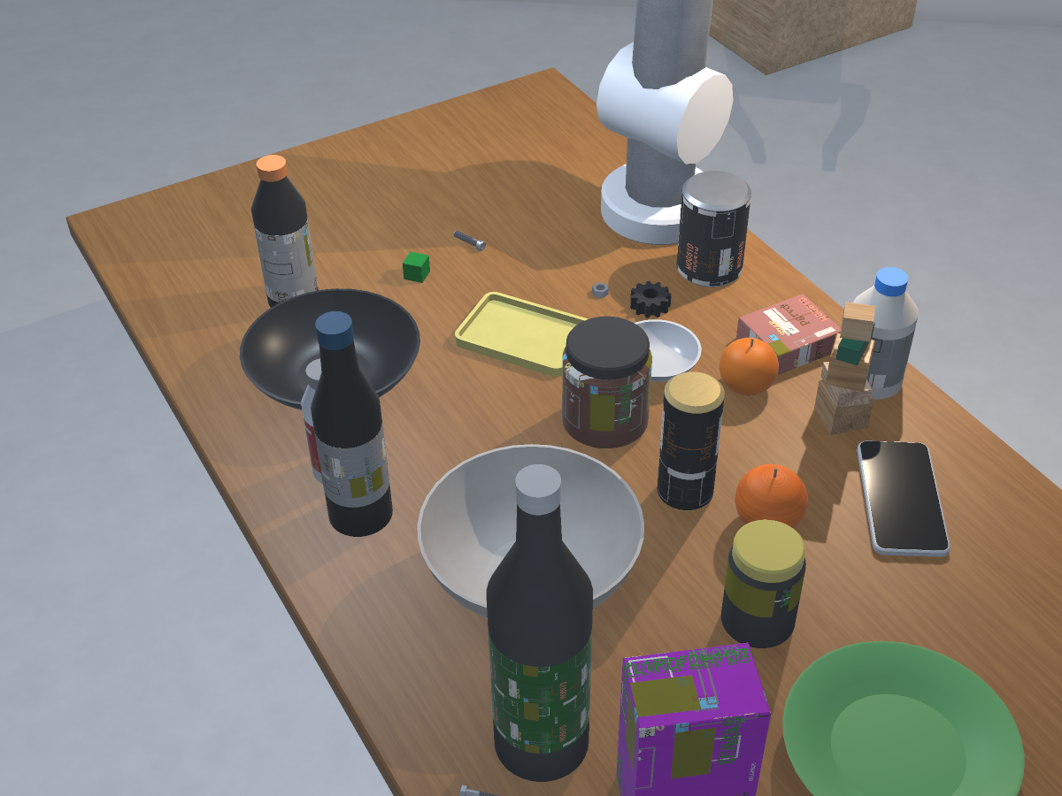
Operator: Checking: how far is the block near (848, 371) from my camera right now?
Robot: 4.3 ft
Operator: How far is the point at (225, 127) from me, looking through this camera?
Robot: 10.0 ft
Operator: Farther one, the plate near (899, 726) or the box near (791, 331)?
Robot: The box
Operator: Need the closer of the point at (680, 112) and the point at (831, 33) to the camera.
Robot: The point at (680, 112)
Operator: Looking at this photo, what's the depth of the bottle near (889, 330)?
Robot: 4.4 ft
